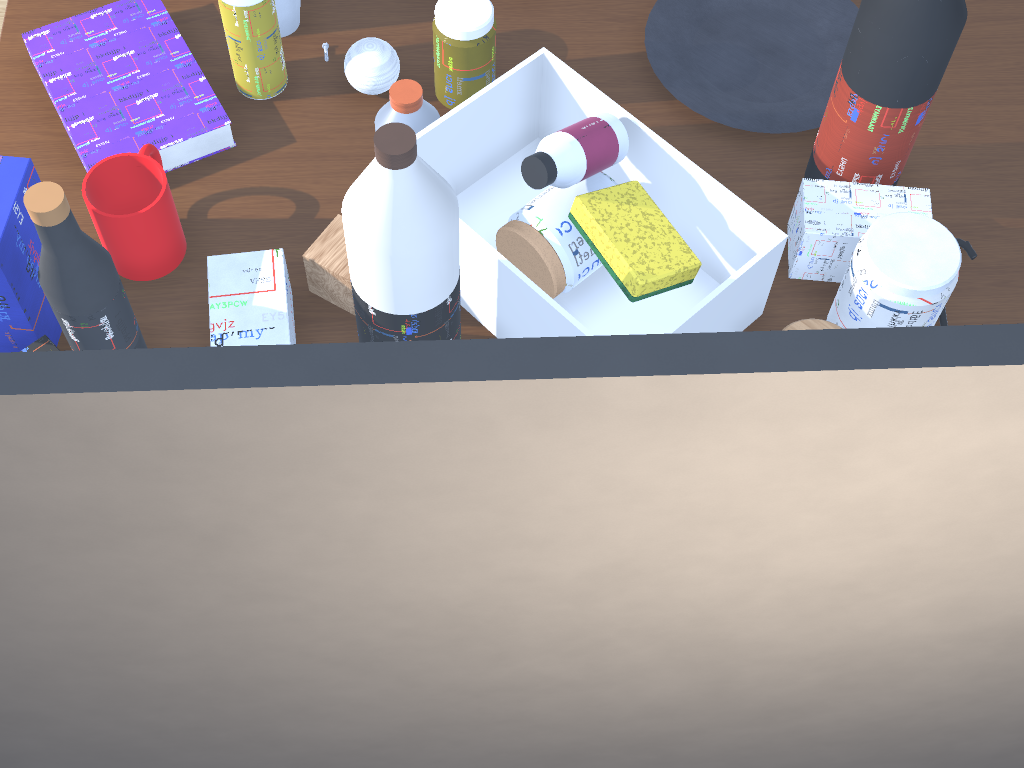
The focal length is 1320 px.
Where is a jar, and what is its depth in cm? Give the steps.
Location: (463, 49)
Endpoints: (434, 55), (495, 55)
Size in the image = 495 - 434 = 61 px
True size: about 6.0 cm
Depth = focal length * true size / size in the image = 1320 * 6.0 / 61 = 129.8 cm
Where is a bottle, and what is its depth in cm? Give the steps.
Location: (79, 277)
Endpoints: (41, 286), (111, 257)
Size in the image = sqrt((111 - 41)^2 + (286 - 257)^2) = 76 px
True size: about 5.9 cm
Depth = focal length * true size / size in the image = 1320 * 5.9 / 76 = 102.5 cm
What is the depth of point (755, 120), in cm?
133.9
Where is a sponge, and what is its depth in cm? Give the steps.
Location: (634, 240)
Endpoints: (598, 190), (671, 289)
Size in the image = sqrt((671 - 598)^2 + (289 - 190)^2) = 123 px
True size: about 11.0 cm
Depth = focal length * true size / size in the image = 1320 * 11.0 / 123 = 118.0 cm
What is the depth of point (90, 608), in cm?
71.3
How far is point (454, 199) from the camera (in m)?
0.992
